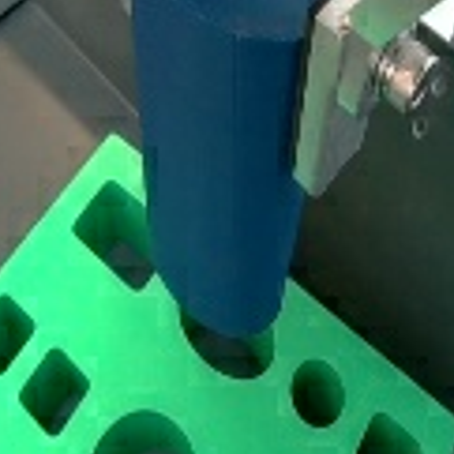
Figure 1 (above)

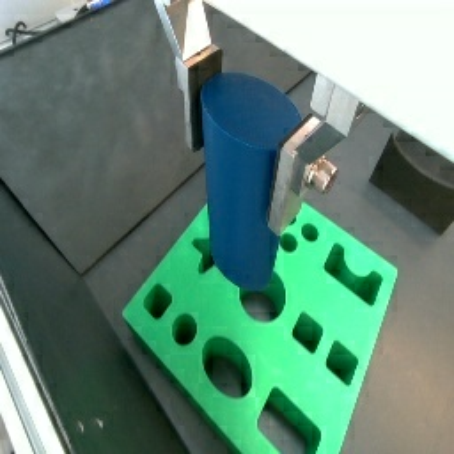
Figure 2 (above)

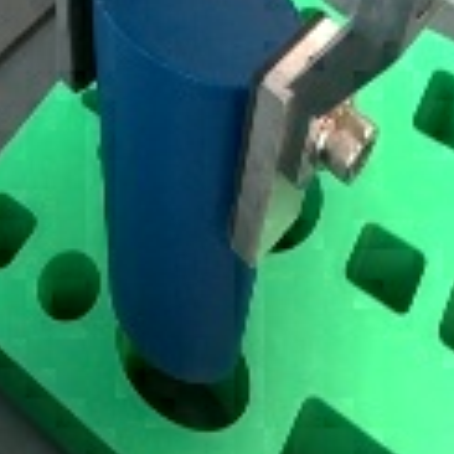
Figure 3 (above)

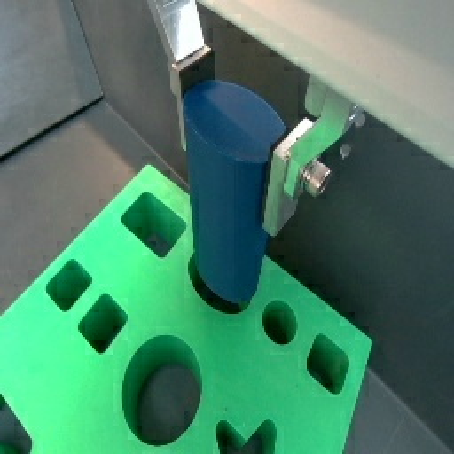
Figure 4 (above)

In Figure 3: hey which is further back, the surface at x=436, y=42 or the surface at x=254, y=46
surface at x=436, y=42
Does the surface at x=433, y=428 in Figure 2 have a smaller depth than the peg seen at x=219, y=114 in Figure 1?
no
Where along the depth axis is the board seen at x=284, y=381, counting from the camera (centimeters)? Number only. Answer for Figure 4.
19.0
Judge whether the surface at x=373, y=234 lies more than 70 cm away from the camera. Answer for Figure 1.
no
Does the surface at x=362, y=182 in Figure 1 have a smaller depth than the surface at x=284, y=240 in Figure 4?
no
